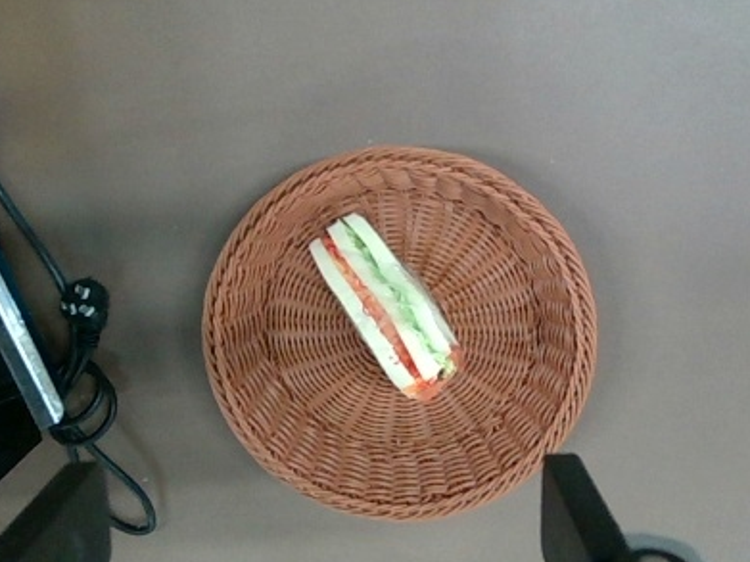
(1) Suppose the image is mirrored across its vertical midline. Is the round reddish-brown basket near <503, 380> then right or left of centre?
Solution: Left
(2) Suppose two copies of the round reddish-brown basket near <503, 380> slid sideways at the same speed in opposite directions. Which way, left or right, is the one that exits the photo last going?
Solution: Left
